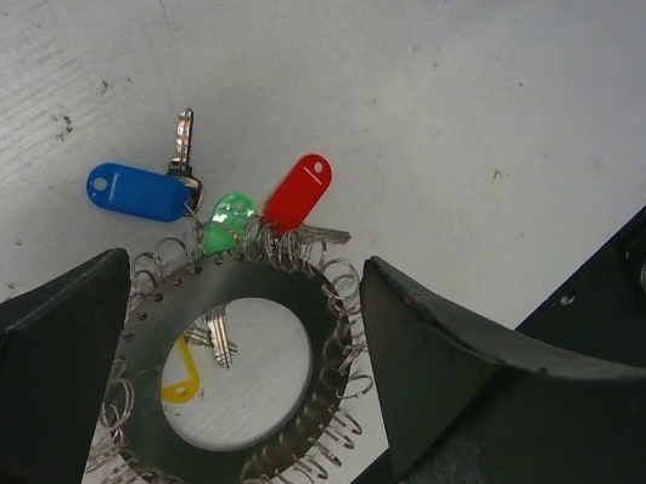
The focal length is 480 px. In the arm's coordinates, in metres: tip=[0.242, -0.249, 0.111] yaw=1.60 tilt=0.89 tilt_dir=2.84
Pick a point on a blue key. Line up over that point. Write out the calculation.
Blue key: at (117, 187)
Spot straight below the gripper: (179, 231)
Offset right in the image: about -0.030 m
Offset up in the image: about 0.022 m
Image right, in the arm's axes = (cos(yaw), sin(yaw)) = (cos(1.60), sin(1.60)) = (-0.029, 1.000)
Image up, in the arm's axes = (-sin(yaw), cos(yaw)) = (-1.000, -0.029)
Move = offset right * image right + offset up * image up = -0.030 * (-0.029, 1.000) + 0.022 * (-1.000, -0.029) = (-0.021, -0.031) m
Goal = tip + move = (0.242, -0.249) + (-0.021, -0.031) = (0.221, -0.280) m
Length of the move = sqrt((-0.021)^2 + (-0.031)^2) = 0.037 m
Lined up before moving (within 0.02 m)? 0.037 >= 0.02, so no
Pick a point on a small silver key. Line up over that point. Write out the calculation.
Small silver key: at (308, 232)
Spot straight below the gripper: (179, 231)
Offset right in the image: about 0.071 m
Offset up in the image: about -0.003 m
Image right, in the arm's axes = (cos(yaw), sin(yaw)) = (cos(1.60), sin(1.60)) = (-0.029, 1.000)
Image up, in the arm's axes = (-sin(yaw), cos(yaw)) = (-1.000, -0.029)
Move = offset right * image right + offset up * image up = 0.071 * (-0.029, 1.000) + (-0.003) * (-1.000, -0.029) = (0.001, 0.071) m
Goal = tip + move = (0.242, -0.249) + (0.001, 0.071) = (0.243, -0.178) m
Length of the move = sqrt(0.001^2 + 0.071^2) = 0.071 m
Lined up before moving (within 0.02 m)? 0.071 >= 0.02, so no
